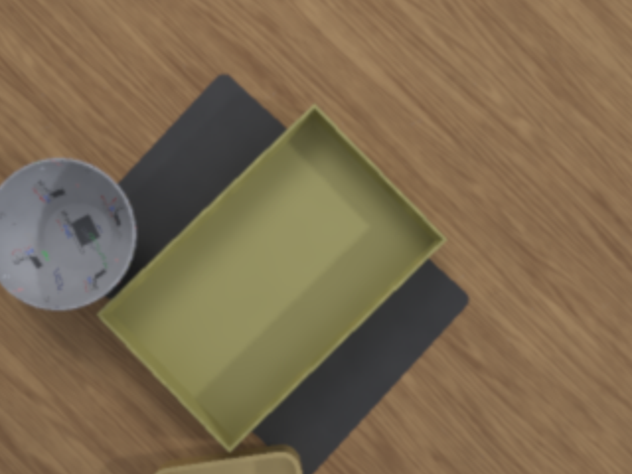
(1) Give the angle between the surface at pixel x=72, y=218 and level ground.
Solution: approximately 0°
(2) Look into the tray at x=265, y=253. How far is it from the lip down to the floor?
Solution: approximately 1.8 inches
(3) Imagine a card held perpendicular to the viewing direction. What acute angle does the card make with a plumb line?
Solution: approximately 87°
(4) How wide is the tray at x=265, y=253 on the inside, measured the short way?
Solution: approximately 7.8 inches
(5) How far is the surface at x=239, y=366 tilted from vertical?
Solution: approximately 90°
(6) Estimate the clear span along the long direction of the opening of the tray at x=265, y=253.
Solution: approximately 12.6 inches
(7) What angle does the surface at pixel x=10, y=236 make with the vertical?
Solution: approximately 34°
